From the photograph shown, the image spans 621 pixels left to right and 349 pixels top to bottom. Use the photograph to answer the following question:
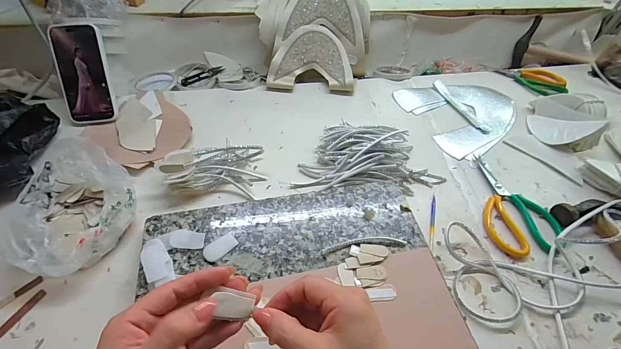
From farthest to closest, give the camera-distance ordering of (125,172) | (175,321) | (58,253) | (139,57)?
(139,57) → (125,172) → (58,253) → (175,321)

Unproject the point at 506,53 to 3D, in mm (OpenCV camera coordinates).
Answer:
(518, -320, 795)

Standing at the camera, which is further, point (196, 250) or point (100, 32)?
point (100, 32)

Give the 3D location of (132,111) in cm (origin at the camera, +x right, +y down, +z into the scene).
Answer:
(-33.7, -11.9, 57.0)

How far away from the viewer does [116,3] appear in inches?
21.95

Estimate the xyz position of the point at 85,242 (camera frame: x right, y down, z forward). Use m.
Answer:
(-0.284, 0.086, 0.380)

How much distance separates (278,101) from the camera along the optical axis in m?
0.635

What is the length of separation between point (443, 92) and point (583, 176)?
0.298 metres

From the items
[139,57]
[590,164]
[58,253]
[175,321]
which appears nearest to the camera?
[175,321]

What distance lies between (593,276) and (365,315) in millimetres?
416

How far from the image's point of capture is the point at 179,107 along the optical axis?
1.929 feet

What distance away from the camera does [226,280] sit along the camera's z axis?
24.5 centimetres

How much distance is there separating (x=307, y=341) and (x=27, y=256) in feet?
1.229

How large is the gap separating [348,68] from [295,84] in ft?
0.396

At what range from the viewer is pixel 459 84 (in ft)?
2.249

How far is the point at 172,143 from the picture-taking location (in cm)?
52.6

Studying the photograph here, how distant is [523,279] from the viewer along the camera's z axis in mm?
421

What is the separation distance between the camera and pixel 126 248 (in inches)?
16.42

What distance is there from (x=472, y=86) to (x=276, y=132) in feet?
1.517

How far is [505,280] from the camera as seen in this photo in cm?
40.9

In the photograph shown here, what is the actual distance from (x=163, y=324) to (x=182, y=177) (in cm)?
28.2

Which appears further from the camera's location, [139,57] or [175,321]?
[139,57]

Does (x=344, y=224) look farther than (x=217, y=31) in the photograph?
No
